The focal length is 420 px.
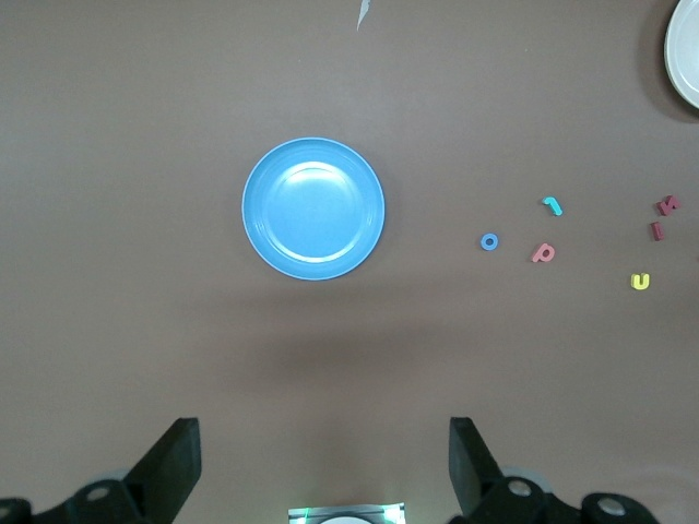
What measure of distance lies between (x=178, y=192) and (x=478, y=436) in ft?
1.89

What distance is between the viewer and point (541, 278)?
0.64 m

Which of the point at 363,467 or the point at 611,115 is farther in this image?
the point at 363,467

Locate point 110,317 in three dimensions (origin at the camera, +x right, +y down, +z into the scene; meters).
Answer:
(-0.366, 0.076, 0.636)

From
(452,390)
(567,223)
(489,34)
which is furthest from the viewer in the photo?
(452,390)

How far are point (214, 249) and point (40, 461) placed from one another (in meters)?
0.46

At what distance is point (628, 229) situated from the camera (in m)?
0.62

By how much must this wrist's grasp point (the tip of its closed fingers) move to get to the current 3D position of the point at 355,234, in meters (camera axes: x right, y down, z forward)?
(0.014, -0.109, 0.446)

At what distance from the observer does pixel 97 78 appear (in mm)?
572

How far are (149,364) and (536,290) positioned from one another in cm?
60.4

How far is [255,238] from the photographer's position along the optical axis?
0.60m

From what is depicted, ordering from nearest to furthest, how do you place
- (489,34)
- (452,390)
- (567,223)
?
(489,34)
(567,223)
(452,390)

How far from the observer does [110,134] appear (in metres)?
0.59

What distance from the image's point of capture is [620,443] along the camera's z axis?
688mm

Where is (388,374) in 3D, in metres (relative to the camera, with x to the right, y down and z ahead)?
(0.055, 0.169, 0.659)

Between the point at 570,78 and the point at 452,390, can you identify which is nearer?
the point at 570,78

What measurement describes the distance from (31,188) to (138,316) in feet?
0.77

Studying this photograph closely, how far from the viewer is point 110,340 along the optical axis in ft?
2.11

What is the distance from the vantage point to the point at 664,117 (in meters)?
0.59

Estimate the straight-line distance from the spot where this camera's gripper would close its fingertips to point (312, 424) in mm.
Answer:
545

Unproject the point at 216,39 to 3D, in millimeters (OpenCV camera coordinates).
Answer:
(-184, -306, 566)

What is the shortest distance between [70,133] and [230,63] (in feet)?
0.81

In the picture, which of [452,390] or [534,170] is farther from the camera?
[452,390]

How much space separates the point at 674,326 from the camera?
65.3cm

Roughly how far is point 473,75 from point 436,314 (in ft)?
1.13

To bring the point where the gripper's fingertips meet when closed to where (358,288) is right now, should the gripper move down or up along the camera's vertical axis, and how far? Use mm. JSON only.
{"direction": "up", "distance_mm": 29}

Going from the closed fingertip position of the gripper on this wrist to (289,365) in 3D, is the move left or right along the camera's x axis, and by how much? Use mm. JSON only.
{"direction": "left", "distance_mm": 87}
